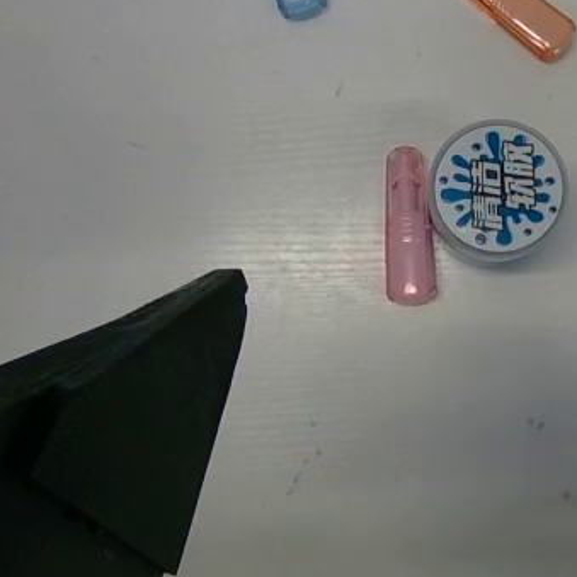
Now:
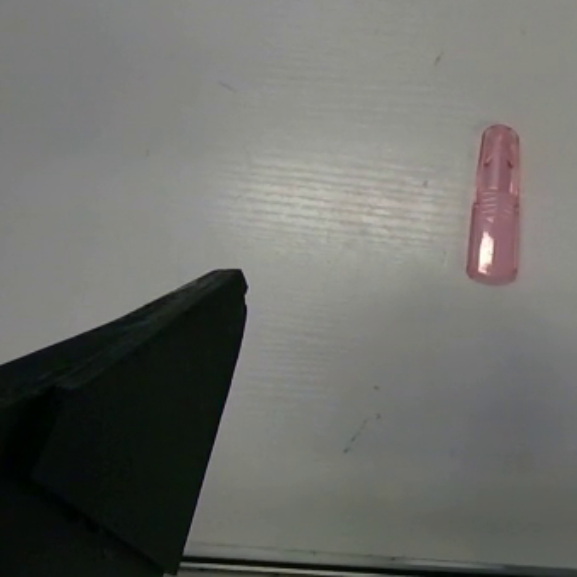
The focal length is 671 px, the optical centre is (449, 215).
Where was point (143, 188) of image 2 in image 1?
[62, 254]
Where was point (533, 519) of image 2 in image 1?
[489, 540]
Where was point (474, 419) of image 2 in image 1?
[415, 444]
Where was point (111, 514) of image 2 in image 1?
on the gripper
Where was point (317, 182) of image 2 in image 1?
[232, 227]
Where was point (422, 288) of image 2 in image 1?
[348, 318]
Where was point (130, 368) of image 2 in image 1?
on the gripper
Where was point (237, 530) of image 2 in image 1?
out of view
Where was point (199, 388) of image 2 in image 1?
on the gripper
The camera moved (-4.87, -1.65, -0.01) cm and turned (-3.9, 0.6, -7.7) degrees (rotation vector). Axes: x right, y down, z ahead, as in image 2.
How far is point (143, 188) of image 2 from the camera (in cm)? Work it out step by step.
In image 1: (62, 254)
Lens distortion: small
With the camera's turn undone = (62, 254) rotated by (3.9, -0.6, 7.7) degrees = (54, 155)
Parallax in x = 54 - 143 = -89 px
Pixels from centre = 54 - 449 = -395 px
Depth = (focal length * move right - pixels from centre * move ahead) / parallax = (671 * (-4.87) - (-395) * (-0.01)) / (-89) = (-3267.77 - 3.95) / (-89) = -3271.72 / (-89) = 36.8 cm
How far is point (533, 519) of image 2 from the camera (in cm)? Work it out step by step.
In image 1: (489, 540)
Lens distortion: small
With the camera's turn undone = (489, 540) rotated by (3.9, -0.6, 7.7) degrees = (441, 487)
Parallax in x = 441 - 533 = -92 px
Pixels from centre = 441 - 449 = -8 px
Depth = (focal length * move right - pixels from centre * move ahead) / parallax = (671 * (-4.87) - (-8) * (-0.01)) / (-92) = (-3267.77 - 0.08) / (-92) = -3267.85 / (-92) = 35.5 cm
